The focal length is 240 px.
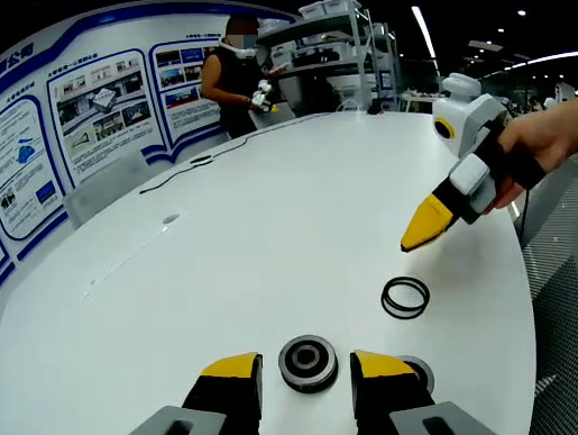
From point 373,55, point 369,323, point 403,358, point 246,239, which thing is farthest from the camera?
point 373,55

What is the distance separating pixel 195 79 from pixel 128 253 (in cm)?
238.1

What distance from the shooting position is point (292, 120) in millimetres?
1502

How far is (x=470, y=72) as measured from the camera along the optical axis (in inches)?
163.39

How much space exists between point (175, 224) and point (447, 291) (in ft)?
1.506

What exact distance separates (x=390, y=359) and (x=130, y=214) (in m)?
0.717

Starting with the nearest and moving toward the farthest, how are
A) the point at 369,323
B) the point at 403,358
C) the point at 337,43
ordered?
the point at 403,358 < the point at 369,323 < the point at 337,43

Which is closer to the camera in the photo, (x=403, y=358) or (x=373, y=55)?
(x=403, y=358)

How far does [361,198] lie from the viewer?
0.374m

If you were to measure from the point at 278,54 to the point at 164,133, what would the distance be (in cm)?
155.6

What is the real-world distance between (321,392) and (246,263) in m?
0.181

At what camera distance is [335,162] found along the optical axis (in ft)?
1.828

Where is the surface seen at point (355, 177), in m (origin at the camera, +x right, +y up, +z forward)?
(0.131, 0.083, 0.459)

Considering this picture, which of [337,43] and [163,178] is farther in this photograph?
[337,43]

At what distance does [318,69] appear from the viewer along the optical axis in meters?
2.217

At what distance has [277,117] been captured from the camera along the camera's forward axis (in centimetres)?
156.9

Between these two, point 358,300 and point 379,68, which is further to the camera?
point 379,68

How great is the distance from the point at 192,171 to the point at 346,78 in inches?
128.24

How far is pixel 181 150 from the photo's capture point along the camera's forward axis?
7.186 ft

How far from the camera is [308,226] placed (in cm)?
33.1

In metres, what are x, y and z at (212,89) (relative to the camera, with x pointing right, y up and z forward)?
(-0.489, 0.823, 1.306)

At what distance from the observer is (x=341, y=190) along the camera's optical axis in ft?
1.358

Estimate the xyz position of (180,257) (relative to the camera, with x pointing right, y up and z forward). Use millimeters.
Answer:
(-164, -57, 328)
